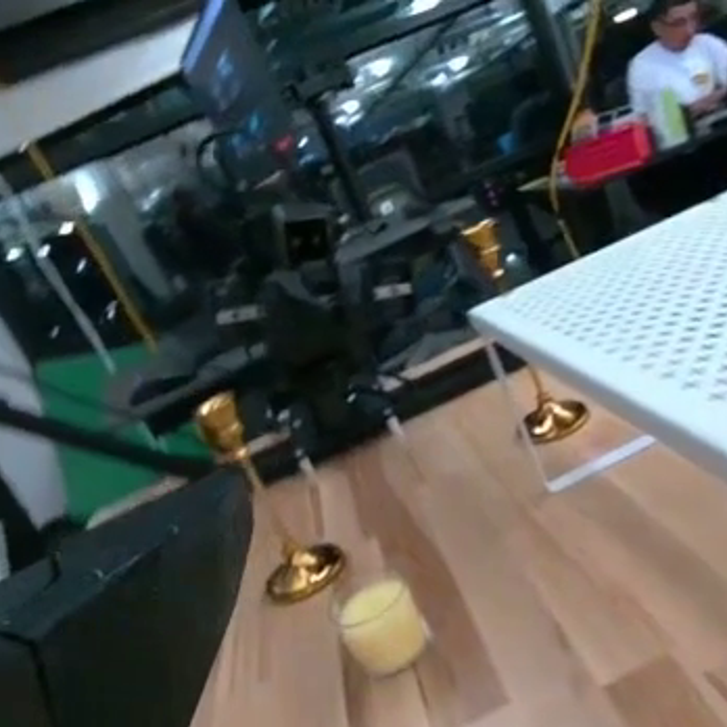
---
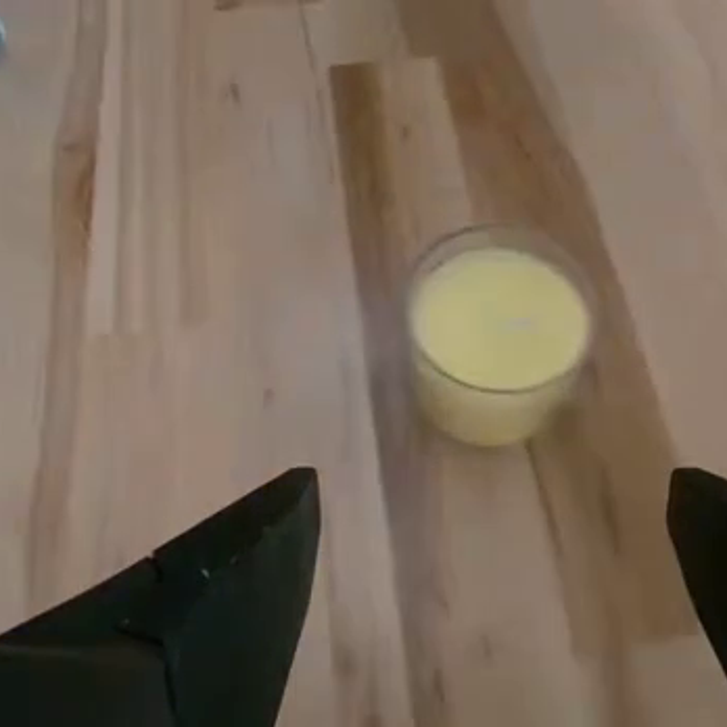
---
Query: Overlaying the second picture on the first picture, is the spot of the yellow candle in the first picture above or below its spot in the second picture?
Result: Below.
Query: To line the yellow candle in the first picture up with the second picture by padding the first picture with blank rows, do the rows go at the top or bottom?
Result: Bottom.
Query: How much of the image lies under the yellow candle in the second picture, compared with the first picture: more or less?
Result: More.
